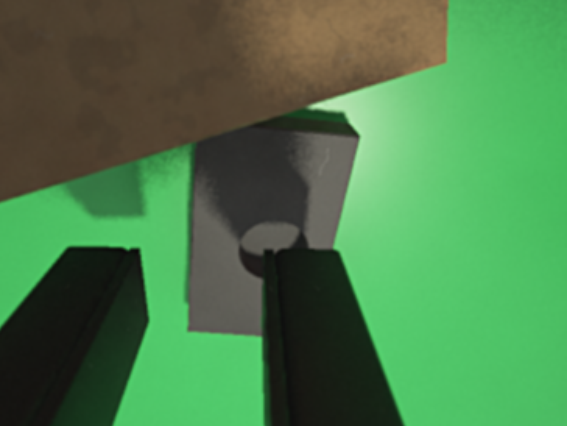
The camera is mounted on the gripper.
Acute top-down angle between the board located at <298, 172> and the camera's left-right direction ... 82 deg
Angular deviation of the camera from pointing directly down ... 29 deg
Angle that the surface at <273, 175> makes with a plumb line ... 90 deg
